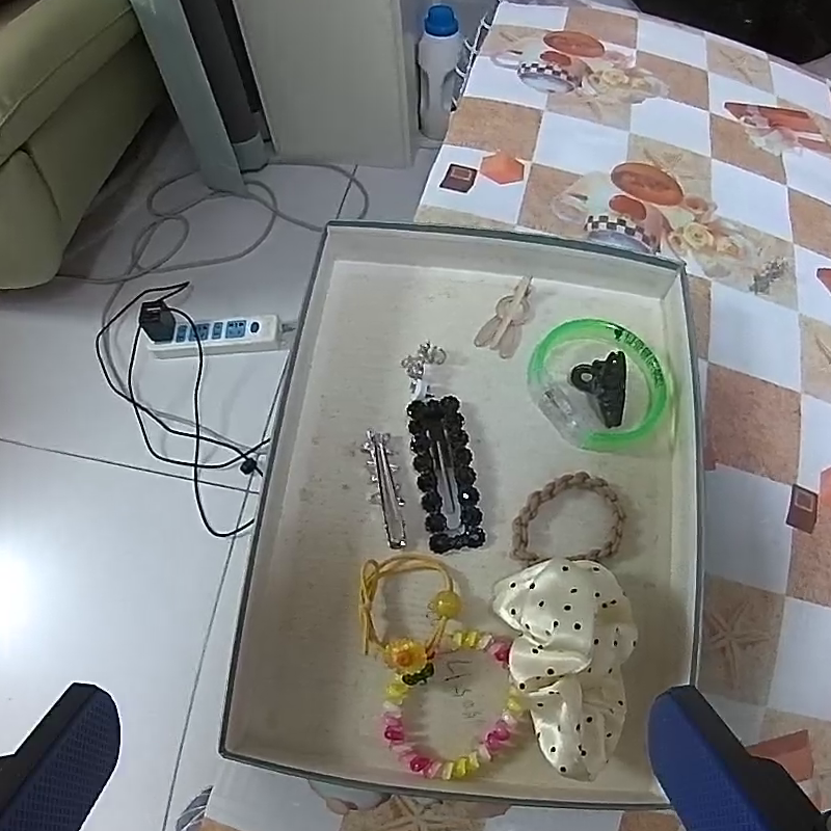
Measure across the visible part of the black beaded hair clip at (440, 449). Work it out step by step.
Physical size ≈ 8.1 cm
Edges: (430, 396), (459, 549)
Size in the image = sqrt((459 - 430)^2 + (549 - 396)^2) = 156 px
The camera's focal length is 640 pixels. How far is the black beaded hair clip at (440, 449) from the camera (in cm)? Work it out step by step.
Distance = focal length * physical size / size in the image = 640 * 8.1 / 156 = 33.2 cm
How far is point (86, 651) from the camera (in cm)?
89.1
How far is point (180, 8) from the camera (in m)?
0.69
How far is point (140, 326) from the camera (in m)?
0.94
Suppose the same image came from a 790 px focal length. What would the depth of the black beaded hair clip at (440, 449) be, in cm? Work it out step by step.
Distance = focal length * physical size / size in the image = 790 * 8.1 / 156 = 41.0 cm
